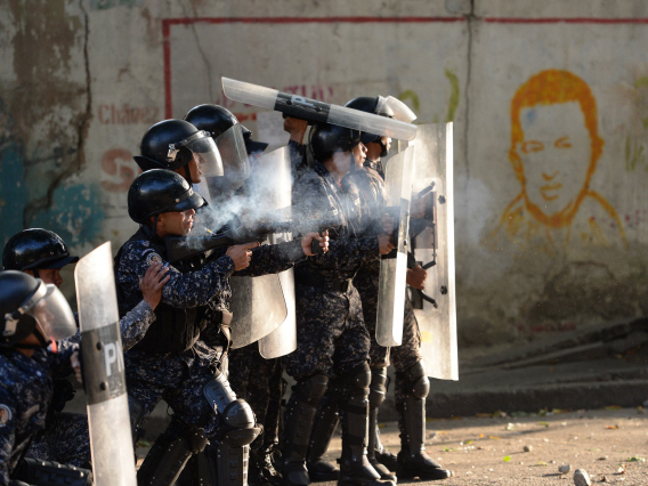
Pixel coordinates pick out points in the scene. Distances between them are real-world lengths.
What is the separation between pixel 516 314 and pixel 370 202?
591cm

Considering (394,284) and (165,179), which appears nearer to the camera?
(165,179)

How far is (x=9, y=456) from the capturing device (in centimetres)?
438

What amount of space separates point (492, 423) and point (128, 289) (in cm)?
555

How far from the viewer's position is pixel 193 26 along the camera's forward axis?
12.8 m

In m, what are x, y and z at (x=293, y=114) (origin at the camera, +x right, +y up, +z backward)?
(-0.15, 0.65, -8.09)

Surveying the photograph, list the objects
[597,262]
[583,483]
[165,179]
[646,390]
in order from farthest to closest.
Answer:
[597,262] > [646,390] > [583,483] > [165,179]

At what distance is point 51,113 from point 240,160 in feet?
15.3

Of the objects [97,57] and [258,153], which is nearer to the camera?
[258,153]

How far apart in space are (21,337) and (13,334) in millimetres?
34

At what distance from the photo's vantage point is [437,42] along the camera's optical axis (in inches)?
538

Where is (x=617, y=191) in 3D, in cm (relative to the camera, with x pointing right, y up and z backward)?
(267, 47, -1451)

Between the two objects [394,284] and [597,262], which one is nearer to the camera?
[394,284]

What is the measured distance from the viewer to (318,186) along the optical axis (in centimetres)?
802

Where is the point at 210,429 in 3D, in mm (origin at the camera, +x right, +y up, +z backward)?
(-445, -730, -6227)

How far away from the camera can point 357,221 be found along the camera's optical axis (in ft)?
27.5

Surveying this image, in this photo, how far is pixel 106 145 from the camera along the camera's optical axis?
12.7 meters

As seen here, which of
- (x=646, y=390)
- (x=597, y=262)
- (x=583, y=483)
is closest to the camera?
(x=583, y=483)

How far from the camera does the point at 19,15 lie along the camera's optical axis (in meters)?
12.3

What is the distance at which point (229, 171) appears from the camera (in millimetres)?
8153

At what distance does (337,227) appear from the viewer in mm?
7337

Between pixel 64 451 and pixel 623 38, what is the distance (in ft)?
31.2

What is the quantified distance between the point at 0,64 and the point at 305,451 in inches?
211
